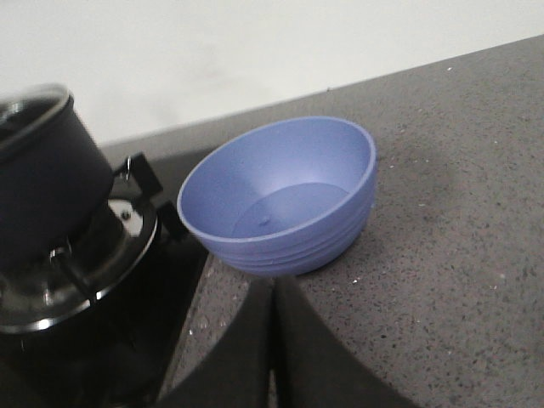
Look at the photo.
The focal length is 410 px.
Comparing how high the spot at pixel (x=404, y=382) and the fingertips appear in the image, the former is lower.
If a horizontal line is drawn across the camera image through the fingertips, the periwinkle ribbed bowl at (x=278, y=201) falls above it.
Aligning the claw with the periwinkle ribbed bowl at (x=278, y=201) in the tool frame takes 0.6 centimetres right and 6.2 centimetres down.
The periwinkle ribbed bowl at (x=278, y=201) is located 24.7 centimetres from the end effector's fingertips.
